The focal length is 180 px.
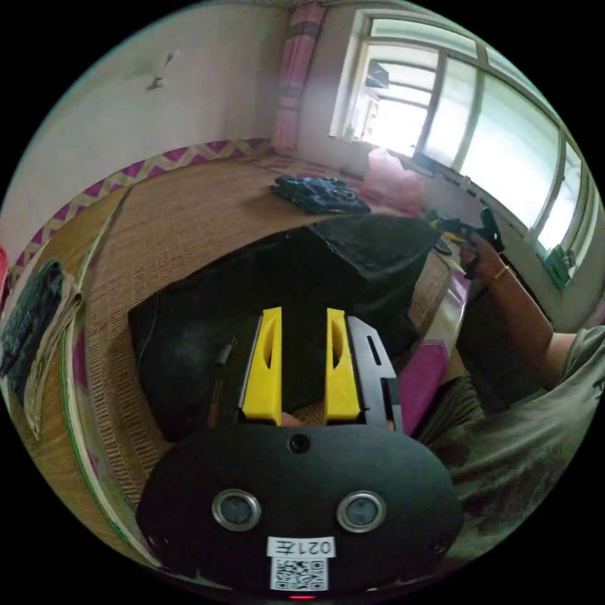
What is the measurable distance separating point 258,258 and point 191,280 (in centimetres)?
13.9

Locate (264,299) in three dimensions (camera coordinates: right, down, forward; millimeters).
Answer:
(-67, -16, 294)

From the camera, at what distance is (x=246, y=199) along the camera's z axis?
23.01 inches

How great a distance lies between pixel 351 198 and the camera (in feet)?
2.026

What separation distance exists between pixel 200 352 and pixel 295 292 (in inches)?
7.08

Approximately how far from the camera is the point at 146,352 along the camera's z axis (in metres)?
0.201

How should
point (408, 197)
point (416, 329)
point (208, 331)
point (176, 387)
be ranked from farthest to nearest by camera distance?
point (408, 197)
point (416, 329)
point (208, 331)
point (176, 387)

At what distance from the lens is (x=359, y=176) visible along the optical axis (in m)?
1.152

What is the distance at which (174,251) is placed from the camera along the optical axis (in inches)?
14.25

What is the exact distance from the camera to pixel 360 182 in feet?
3.391

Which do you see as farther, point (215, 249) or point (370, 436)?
point (215, 249)

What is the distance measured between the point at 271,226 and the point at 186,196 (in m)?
0.513

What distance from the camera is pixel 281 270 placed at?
1.113ft

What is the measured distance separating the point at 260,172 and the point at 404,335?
1171mm

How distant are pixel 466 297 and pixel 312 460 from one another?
0.659 m

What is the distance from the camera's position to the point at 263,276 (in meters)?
0.323

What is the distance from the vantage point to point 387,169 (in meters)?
0.730

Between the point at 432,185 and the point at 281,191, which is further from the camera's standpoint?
the point at 432,185

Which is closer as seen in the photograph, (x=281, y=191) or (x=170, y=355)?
(x=170, y=355)

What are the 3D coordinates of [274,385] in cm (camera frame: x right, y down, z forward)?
(-1.3, 3.2, 7.1)

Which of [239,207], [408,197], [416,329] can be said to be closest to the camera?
[416,329]

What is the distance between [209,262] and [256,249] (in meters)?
0.108

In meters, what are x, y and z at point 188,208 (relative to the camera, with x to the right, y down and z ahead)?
(-0.429, -0.365, 0.513)
